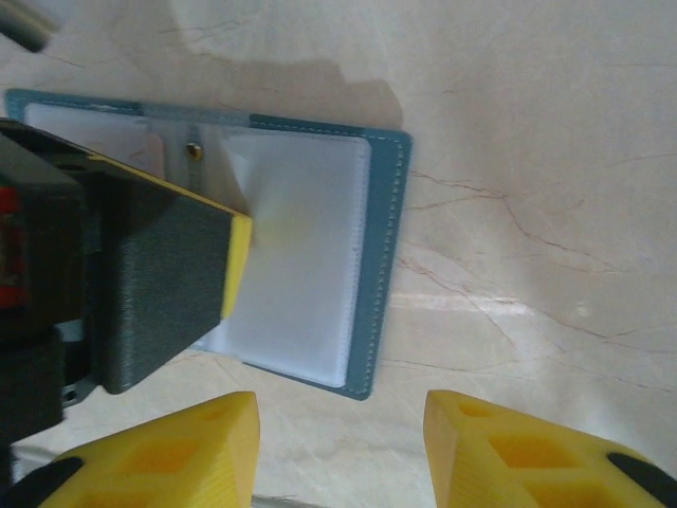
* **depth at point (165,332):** 0.115 m.
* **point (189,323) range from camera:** 0.121 m.
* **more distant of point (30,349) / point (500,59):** Point (500,59).
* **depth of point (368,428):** 0.183 m.
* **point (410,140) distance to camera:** 0.139 m.
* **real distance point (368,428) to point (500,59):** 0.151 m.
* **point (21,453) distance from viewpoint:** 0.255 m.
